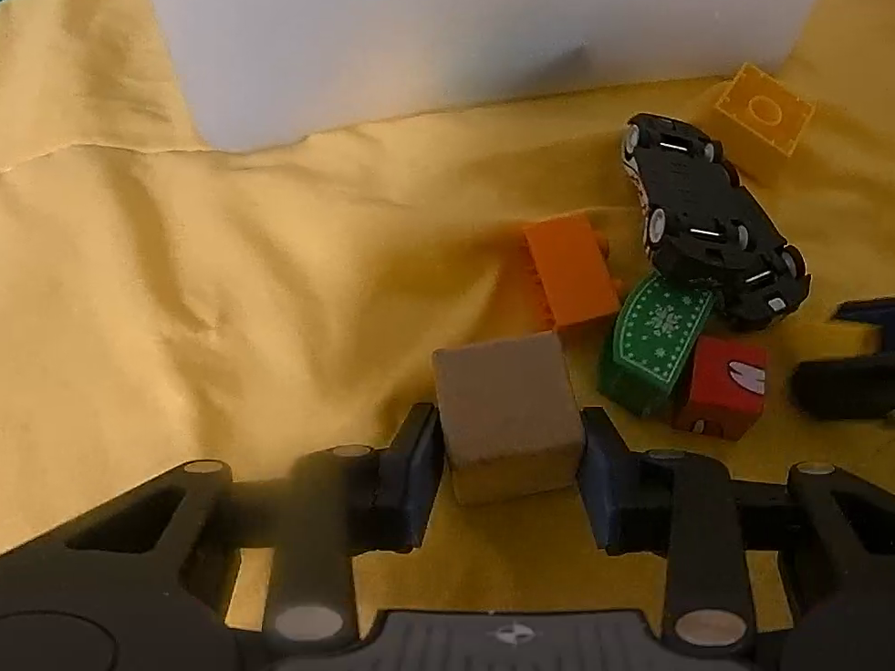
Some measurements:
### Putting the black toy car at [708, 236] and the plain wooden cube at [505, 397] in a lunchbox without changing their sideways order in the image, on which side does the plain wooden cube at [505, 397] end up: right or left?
left

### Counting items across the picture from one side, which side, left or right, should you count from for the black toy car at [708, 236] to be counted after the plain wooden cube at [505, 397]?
left

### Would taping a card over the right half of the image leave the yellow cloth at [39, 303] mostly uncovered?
yes

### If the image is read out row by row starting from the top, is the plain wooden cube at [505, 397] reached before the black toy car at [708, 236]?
no

